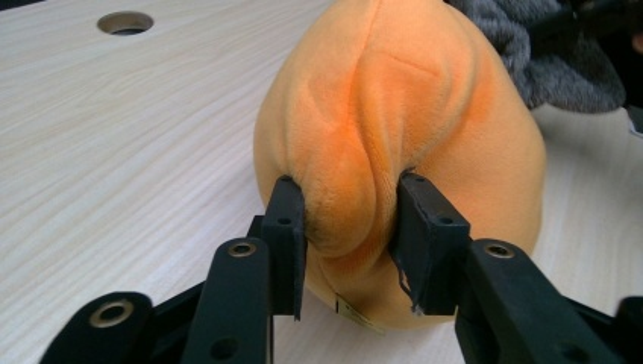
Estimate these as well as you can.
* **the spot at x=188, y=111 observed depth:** 9.8 inches.
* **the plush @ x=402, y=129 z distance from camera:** 3.5 inches.
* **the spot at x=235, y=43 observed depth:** 12.6 inches.
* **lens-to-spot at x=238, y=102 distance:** 10.4 inches.
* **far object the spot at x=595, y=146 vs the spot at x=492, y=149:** The spot at x=595, y=146.
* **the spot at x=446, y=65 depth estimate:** 3.7 inches.
